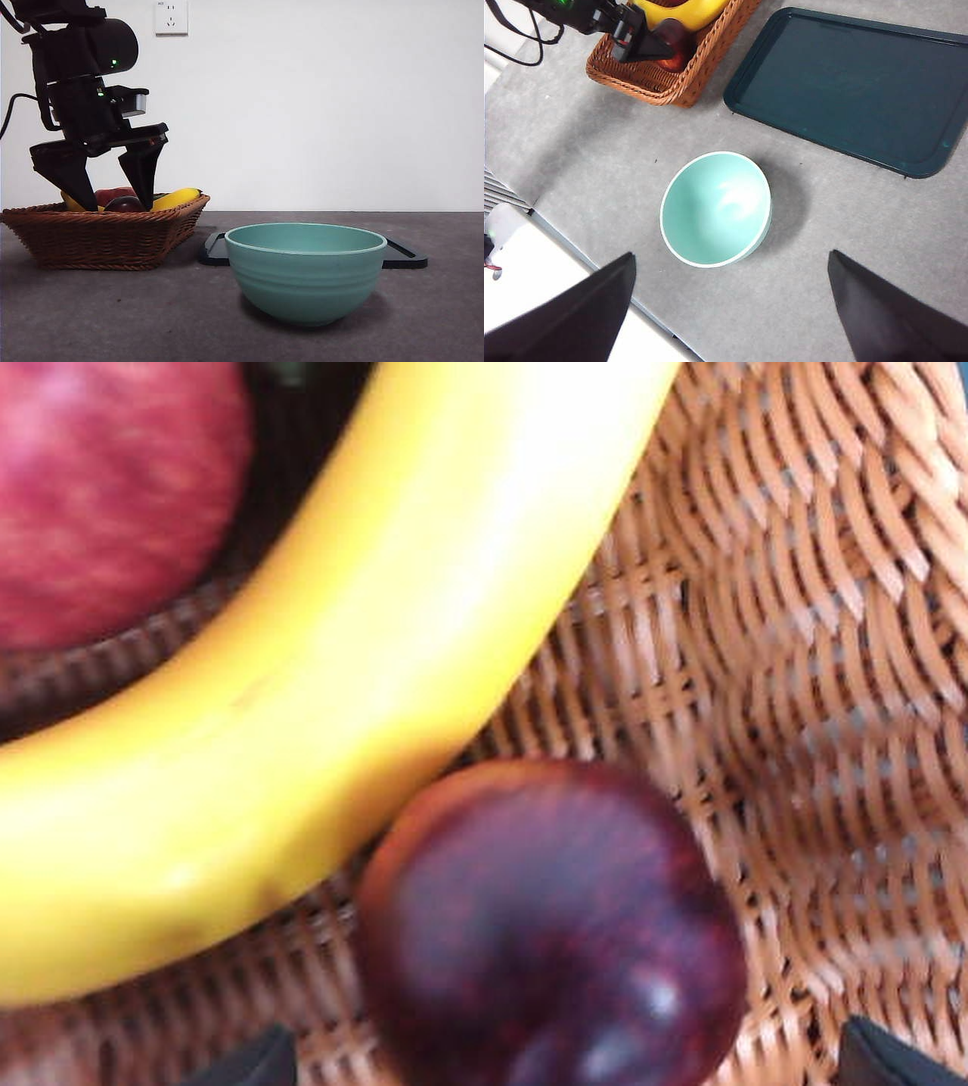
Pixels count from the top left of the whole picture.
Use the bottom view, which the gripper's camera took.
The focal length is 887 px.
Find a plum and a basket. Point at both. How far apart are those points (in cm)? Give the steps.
Plum: at (553, 947), depth: about 11.4 cm
Basket: at (872, 751), depth: about 14.8 cm
Offset in the image plane: about 5.9 cm
Depth offset = 14.8 - 11.4 = 3.4 cm
Total distance = sqrt(offset in the image plane^2 + depth offset^2) = sqrt(5.9^2 + 3.4^2) = 6.8 cm
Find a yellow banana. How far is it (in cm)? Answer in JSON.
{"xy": [261, 734], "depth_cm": 13.1}
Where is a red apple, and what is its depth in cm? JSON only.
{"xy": [76, 489], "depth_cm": 11.5}
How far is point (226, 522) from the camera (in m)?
0.14
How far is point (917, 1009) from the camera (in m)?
0.15
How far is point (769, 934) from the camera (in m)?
0.18
